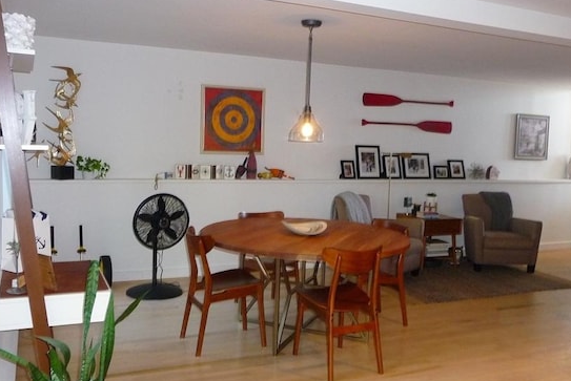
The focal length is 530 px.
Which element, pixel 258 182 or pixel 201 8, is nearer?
pixel 201 8

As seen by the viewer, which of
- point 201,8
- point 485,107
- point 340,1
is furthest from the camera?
point 485,107

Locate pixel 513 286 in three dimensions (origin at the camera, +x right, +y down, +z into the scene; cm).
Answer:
(229, 96, 527)

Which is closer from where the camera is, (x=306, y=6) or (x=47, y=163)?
(x=306, y=6)

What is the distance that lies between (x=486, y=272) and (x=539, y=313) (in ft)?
4.47

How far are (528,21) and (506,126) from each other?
370 centimetres

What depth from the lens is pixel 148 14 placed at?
3.88 metres

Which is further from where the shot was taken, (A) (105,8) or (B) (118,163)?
(B) (118,163)

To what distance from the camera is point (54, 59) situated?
4883 mm

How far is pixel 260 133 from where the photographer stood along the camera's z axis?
5735 mm

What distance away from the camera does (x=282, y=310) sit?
14.0ft

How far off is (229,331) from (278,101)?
279 centimetres

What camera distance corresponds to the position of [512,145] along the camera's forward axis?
7.19 meters

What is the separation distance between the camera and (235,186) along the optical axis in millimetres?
5437

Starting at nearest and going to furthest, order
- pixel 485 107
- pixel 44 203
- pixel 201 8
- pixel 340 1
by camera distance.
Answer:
pixel 340 1 < pixel 201 8 < pixel 44 203 < pixel 485 107

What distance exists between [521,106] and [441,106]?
53.4 inches

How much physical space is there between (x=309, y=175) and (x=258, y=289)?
8.80ft

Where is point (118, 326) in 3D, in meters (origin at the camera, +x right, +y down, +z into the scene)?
(-1.23, 1.01, 3.89)

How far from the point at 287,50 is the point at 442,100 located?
7.93ft

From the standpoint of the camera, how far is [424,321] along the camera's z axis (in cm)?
415

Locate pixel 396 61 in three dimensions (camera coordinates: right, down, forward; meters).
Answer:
(1.18, -1.37, 5.64)

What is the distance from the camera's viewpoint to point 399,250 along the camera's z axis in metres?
3.31

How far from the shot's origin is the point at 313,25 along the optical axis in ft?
13.0
